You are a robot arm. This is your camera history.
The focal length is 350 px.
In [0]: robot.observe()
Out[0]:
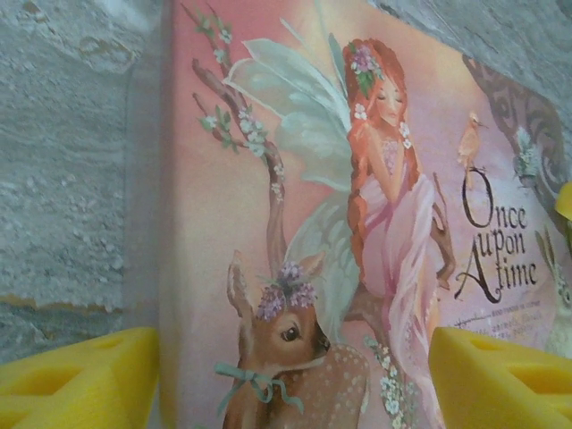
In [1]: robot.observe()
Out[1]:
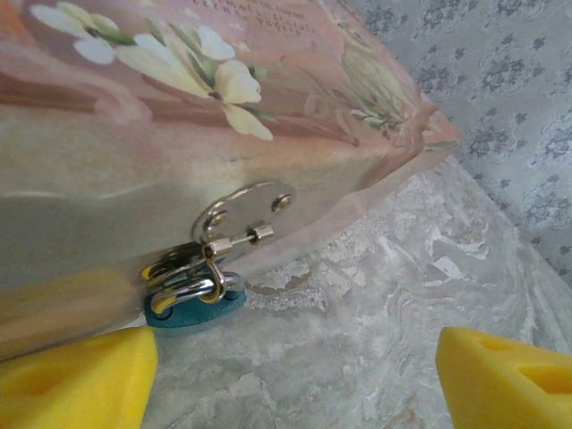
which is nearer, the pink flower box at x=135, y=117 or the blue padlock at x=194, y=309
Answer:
pink flower box
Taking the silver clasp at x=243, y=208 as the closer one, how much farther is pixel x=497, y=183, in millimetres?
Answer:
416
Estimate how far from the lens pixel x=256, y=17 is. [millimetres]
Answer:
93
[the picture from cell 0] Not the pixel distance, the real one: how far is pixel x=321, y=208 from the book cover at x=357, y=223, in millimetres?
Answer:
15
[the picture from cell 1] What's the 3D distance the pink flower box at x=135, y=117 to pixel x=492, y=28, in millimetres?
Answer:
522
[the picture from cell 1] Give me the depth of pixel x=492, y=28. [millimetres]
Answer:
435
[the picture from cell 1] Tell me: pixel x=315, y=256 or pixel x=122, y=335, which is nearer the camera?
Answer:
pixel x=122, y=335
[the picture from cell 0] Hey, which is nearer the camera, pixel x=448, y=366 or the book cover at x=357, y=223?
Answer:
pixel x=448, y=366
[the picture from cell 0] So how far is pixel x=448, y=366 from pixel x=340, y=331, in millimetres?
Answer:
29
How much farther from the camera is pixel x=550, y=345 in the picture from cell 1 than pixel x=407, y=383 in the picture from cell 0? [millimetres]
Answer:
182
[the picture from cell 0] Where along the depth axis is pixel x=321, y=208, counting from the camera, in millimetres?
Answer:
101
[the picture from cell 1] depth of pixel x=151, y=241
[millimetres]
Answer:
61
